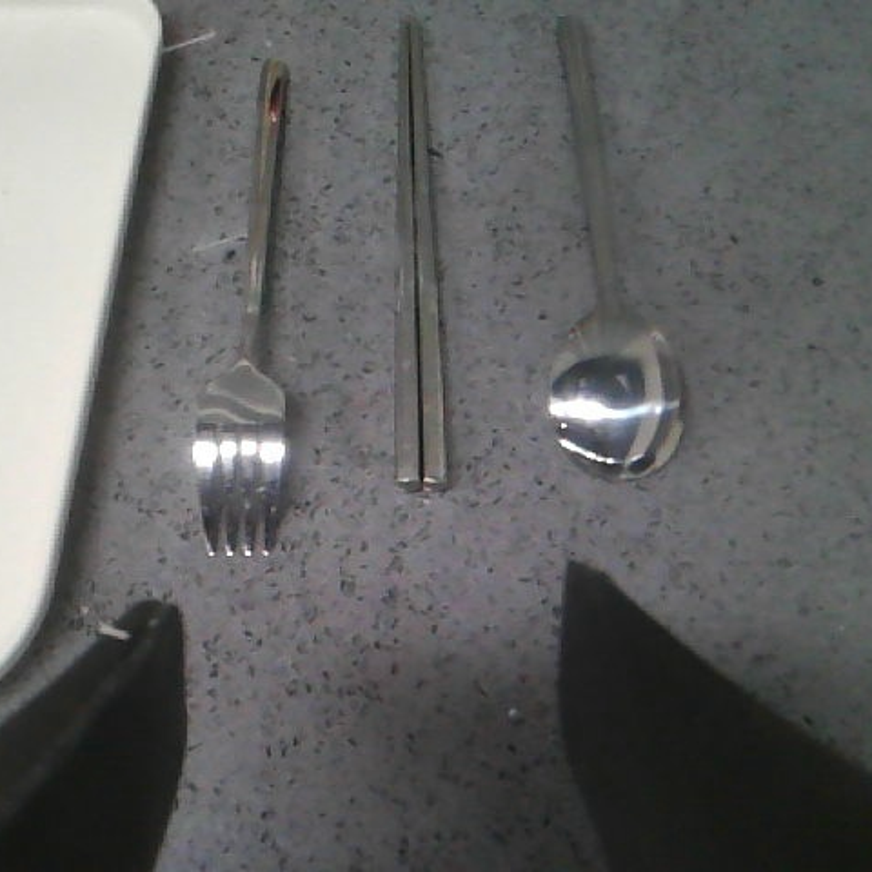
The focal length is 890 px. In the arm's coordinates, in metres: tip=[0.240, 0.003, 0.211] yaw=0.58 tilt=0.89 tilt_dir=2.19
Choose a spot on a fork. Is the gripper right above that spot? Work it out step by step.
Fork: pixel (247, 427)
Spot straight below the gripper: (411, 784)
Gap right in the image ≈ -0.041 m
Gap up in the image ≈ 0.091 m
Image right, in the arm's axes = (cos(yaw), sin(yaw)) = (cos(0.58), sin(0.58)) = (0.836, 0.548)
Image up, in the arm's axes = (-sin(yaw), cos(yaw)) = (-0.548, 0.836)
Move = gap right × image right + gap up × image up = -0.041 × (0.836, 0.548) + 0.091 × (-0.548, 0.836) = (-0.084, 0.054) m
New position = tip + move = (0.240, 0.003) + (-0.084, 0.054) = (0.156, 0.057) m
Length of the move = √((-0.084)² + 0.054²) = 0.100 m
Lined up (within 0.02 m)? 0.100 ≥ 0.02, so no
